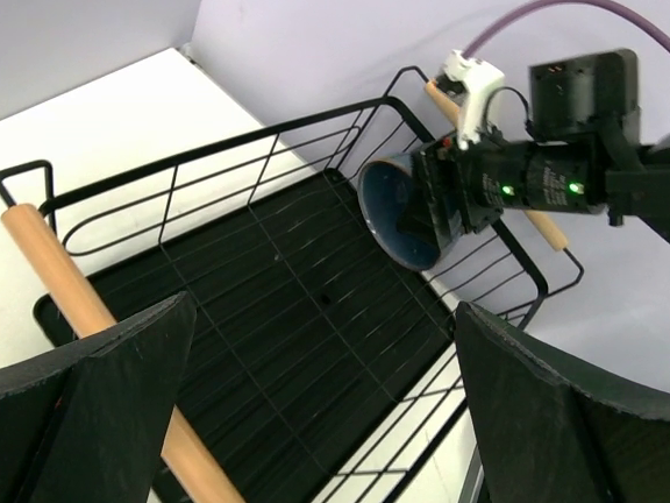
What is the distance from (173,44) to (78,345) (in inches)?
27.23

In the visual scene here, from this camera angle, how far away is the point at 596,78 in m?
0.32

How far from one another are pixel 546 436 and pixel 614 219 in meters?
0.30

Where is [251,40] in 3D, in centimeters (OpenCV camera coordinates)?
(-11.9, -30.3, 65.4)

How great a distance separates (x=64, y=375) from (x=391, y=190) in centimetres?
49.0

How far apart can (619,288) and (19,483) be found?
2.339 feet

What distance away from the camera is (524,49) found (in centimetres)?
49.6

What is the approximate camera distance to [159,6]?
595mm

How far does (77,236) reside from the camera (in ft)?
1.58

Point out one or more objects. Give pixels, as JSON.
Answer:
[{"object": "dish rack", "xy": [273, 141]}]

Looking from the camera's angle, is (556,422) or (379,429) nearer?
(556,422)

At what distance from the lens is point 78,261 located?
1.478 ft

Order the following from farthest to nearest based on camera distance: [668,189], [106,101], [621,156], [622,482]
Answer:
1. [106,101]
2. [621,156]
3. [668,189]
4. [622,482]

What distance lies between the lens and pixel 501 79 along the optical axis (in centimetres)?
39.2

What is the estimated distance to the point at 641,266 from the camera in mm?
590

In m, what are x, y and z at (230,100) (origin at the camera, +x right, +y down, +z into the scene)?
(-0.156, -0.226, 0.685)

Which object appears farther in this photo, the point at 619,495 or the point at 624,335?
the point at 624,335

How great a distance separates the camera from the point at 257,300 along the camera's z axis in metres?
0.51
